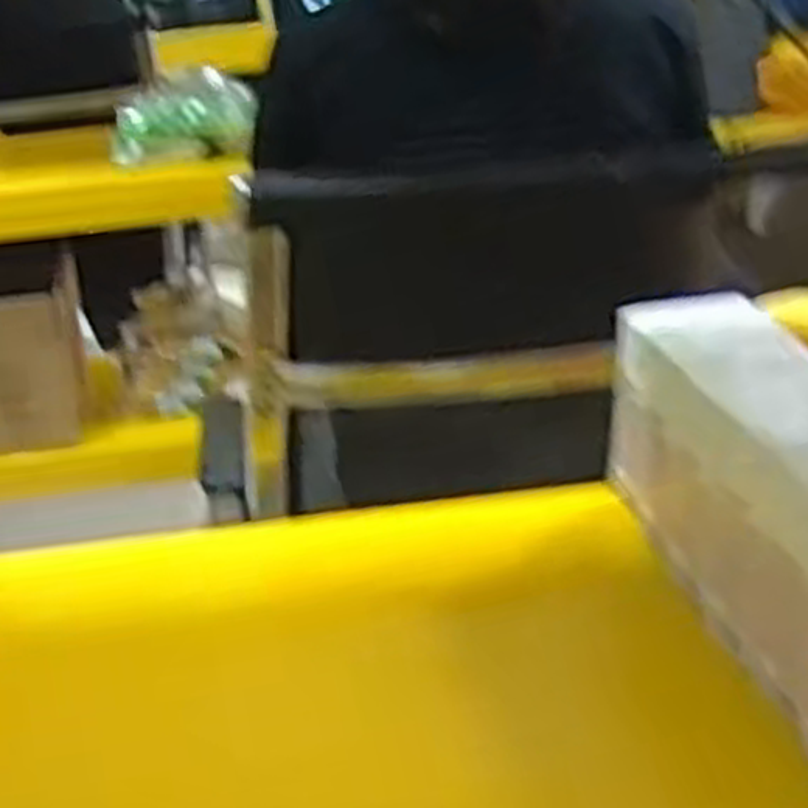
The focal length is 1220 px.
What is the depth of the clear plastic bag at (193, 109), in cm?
162.3
